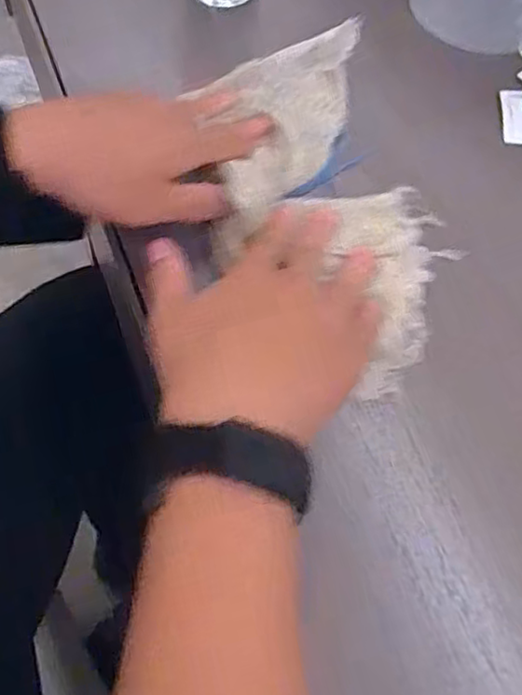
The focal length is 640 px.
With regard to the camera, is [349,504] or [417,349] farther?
[417,349]

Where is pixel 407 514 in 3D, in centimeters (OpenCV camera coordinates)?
(7.4, 8.4, 36.6)

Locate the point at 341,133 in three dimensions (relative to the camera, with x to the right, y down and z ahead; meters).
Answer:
(0.058, -0.157, 0.457)

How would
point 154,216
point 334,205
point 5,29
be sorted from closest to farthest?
point 154,216 → point 334,205 → point 5,29

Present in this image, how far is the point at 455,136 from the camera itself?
47.1 cm

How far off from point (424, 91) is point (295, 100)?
0.335ft

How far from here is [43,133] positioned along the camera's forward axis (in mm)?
317

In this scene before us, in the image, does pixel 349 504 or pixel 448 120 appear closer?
pixel 349 504

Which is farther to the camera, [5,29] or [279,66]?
[5,29]

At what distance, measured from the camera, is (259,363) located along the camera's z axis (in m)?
0.297

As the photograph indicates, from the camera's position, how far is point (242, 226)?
1.273ft

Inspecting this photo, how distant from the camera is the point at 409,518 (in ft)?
1.198

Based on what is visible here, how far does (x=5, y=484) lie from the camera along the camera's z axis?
602mm

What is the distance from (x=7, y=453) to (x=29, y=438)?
2.3 cm

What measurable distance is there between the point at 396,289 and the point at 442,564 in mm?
152

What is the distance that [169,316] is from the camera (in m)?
0.324

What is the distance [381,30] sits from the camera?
48.6 cm

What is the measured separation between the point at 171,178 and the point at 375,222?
13.9cm

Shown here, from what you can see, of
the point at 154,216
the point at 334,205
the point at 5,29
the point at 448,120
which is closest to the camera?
the point at 154,216

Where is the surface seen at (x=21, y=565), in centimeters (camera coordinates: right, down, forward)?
(-22.2, 19.6, 59.9)

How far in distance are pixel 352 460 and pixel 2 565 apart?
1.285 ft

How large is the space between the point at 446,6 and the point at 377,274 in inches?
12.19

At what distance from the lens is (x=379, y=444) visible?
37.4cm
